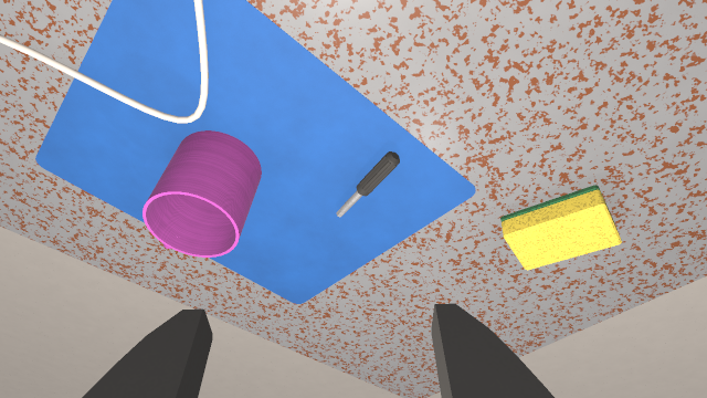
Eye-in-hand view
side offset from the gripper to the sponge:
right: 21.5 cm
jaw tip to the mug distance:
33.1 cm
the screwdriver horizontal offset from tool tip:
right: 2.9 cm
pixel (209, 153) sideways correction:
left: 12.3 cm
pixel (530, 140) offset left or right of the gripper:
right: 17.3 cm
